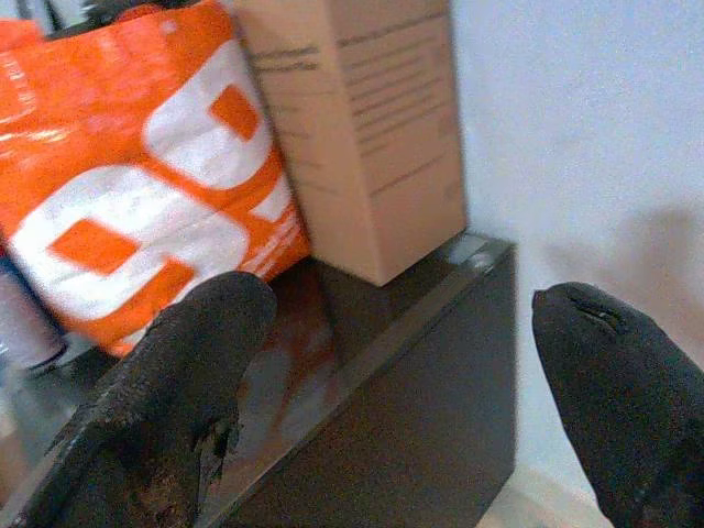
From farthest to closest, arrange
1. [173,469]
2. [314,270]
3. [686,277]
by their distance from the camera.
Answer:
1. [314,270]
2. [686,277]
3. [173,469]

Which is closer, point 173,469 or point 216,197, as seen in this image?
point 173,469

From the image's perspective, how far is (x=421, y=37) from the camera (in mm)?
479

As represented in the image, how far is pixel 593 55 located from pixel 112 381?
19.67 inches

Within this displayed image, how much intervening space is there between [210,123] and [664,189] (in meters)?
0.472

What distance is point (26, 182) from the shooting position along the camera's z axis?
1.339ft

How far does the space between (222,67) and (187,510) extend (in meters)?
0.498

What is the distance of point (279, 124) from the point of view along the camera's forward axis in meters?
0.549

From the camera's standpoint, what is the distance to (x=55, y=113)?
1.308ft

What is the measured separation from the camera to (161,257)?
0.479m

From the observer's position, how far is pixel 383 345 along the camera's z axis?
1.607ft

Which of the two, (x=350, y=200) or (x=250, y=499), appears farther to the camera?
(x=350, y=200)

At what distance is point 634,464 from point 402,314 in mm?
458

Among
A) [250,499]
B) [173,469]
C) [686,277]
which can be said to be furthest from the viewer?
[686,277]

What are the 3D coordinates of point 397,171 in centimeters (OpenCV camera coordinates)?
(5.0, -10.6, 51.8)

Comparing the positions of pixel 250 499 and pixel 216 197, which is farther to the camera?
pixel 216 197

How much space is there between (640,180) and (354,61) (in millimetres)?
316

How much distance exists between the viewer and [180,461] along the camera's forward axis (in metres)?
0.064

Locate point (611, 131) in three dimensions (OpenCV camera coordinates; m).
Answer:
(0.261, -0.134, 0.453)

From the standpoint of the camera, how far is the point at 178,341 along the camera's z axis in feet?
0.224

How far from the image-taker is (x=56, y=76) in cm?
39.3

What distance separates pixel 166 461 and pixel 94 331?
500 millimetres

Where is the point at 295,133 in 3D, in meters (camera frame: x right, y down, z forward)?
(-0.071, -0.154, 0.534)
